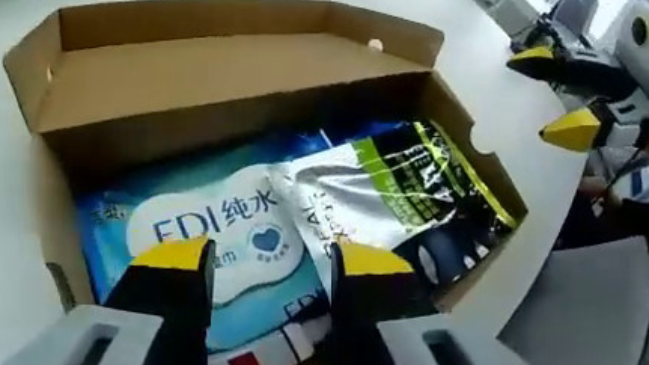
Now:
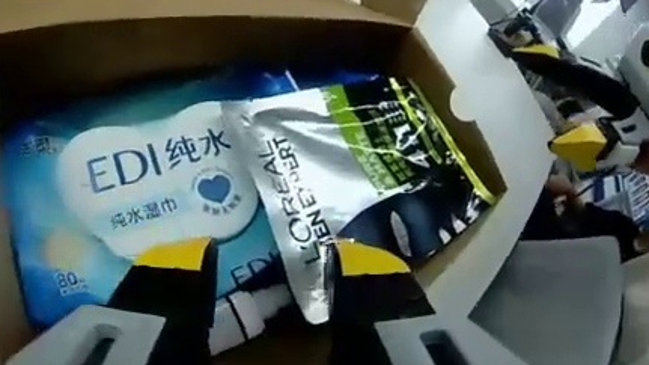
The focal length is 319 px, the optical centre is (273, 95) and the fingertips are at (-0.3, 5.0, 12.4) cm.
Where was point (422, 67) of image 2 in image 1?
[443, 107]
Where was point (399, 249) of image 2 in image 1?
[427, 277]
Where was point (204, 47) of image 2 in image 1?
[245, 117]
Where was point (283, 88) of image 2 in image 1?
[319, 146]
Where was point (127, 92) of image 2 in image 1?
[181, 161]
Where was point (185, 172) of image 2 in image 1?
[241, 228]
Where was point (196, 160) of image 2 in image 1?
[249, 217]
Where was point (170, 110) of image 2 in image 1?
[222, 176]
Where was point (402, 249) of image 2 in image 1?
[430, 277]
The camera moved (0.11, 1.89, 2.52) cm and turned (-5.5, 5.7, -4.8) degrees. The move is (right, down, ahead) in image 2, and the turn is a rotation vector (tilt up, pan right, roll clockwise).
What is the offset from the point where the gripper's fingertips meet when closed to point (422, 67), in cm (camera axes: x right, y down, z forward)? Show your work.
In image 1: (443, 107)
Lens distortion: too large to triangulate
Estimated depth: about 23.3 cm
Right of the camera: about 11.8 cm
Down from the camera: about -2.3 cm
From the fingertips = (right, down, depth) - fingertips = (11.8, -2.3, 23.3) - (-0.3, 5.0, 12.4) = (12.1, -7.3, 10.9) cm
Between the fingers? no
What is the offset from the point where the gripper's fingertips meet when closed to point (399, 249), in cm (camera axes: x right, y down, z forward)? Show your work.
In image 1: (427, 277)
Lens distortion: too large to triangulate
Estimated depth: about 13.8 cm
Right of the camera: about 6.3 cm
Down from the camera: about 7.7 cm
From the fingertips = (right, down, depth) - fingertips = (6.3, 7.7, 13.8) - (-0.3, 5.0, 12.4) = (6.6, 2.7, 1.4) cm
Between the fingers? no
